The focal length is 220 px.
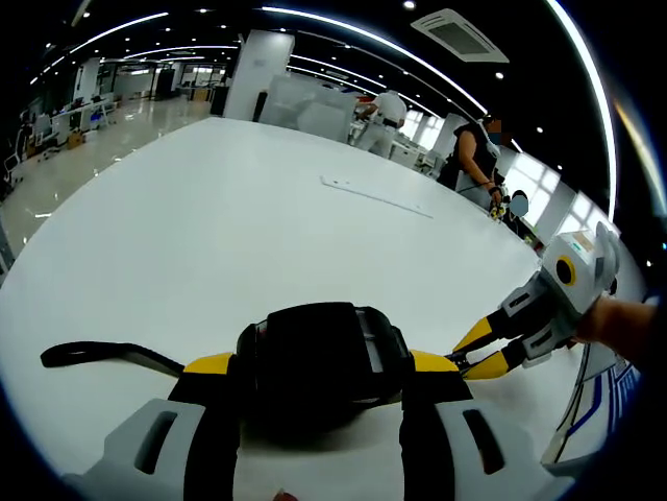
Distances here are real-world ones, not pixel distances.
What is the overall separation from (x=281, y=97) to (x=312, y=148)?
0.46 metres

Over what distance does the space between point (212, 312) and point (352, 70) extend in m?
6.91

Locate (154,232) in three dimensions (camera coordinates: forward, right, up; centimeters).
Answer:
(18.7, -19.3, 2.5)

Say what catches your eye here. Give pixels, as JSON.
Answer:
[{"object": "black strap", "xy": [99, 356]}]

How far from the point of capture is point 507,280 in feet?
1.42

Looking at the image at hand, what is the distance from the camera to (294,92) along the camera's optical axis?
2.753 ft

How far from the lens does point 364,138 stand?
2272 millimetres

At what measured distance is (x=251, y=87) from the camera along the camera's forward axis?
3027mm

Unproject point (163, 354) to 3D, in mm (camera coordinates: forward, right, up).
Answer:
(110, -116, -69)

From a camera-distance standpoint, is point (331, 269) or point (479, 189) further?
point (479, 189)

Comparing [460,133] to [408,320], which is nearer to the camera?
[408,320]

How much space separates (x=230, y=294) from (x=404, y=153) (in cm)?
355.6

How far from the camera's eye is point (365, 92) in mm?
5145

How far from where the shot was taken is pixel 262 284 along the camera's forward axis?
19.4 centimetres

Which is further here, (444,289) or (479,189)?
(479,189)

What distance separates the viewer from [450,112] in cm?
477.0

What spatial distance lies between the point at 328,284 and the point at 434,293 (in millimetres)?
154

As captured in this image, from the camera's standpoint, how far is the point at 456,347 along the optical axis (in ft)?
0.61
